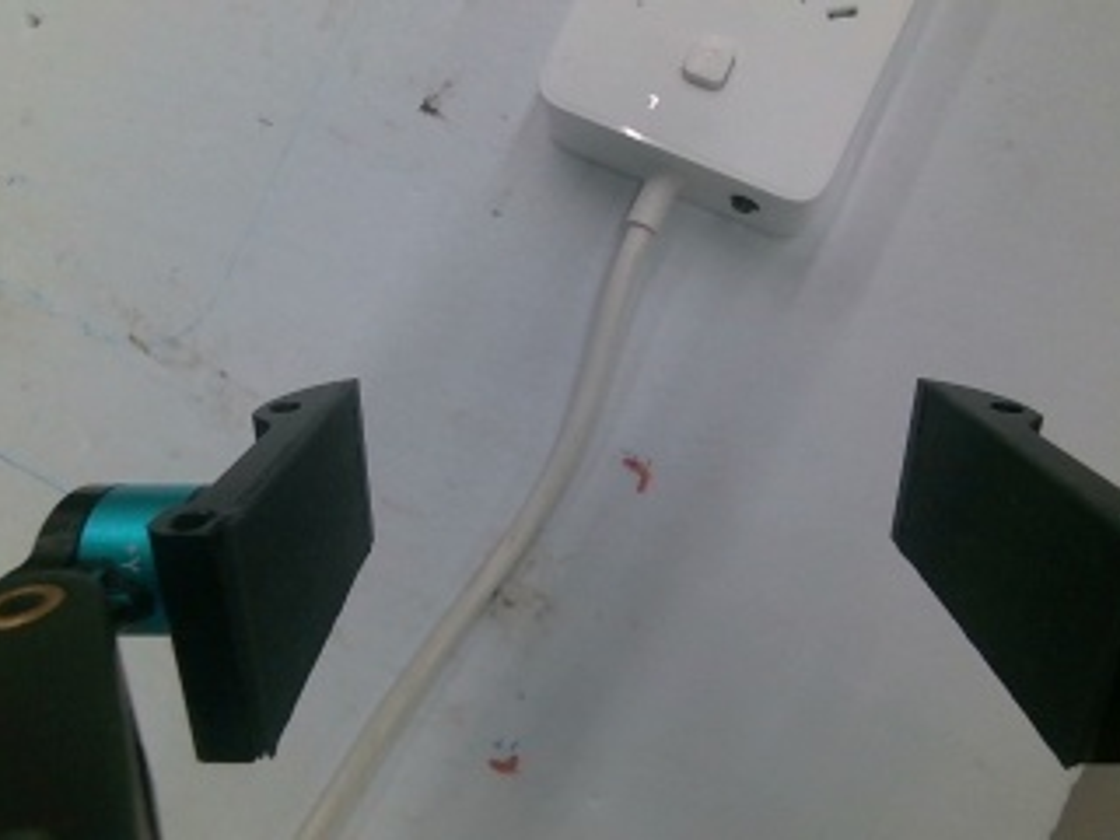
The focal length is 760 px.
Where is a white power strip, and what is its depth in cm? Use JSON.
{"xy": [712, 92], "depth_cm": 20.7}
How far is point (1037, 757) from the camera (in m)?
0.207
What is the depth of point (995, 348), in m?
0.218
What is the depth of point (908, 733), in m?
0.212
